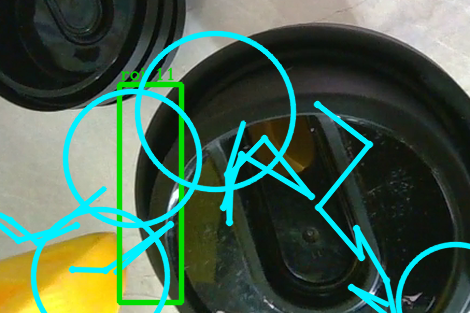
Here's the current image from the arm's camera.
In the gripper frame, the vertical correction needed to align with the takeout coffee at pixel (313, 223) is 0.6cm up.
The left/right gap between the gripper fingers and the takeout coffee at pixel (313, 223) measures 0.2cm right.
